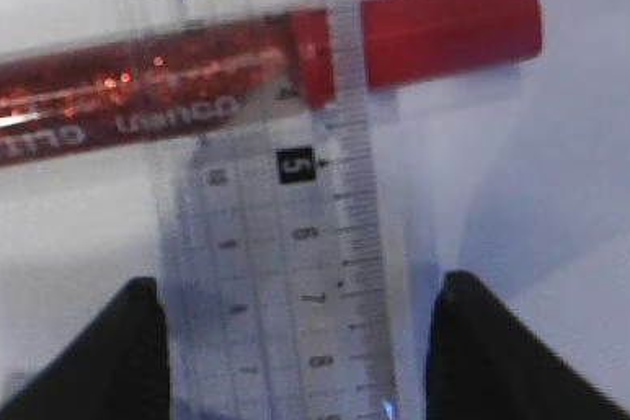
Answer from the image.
- Image-frame vertical shift to point the fingers at the red glitter glue pen at (36, 111): up
- end effector lateral offset to the red glitter glue pen at (36, 111): left by 3.4 centimetres
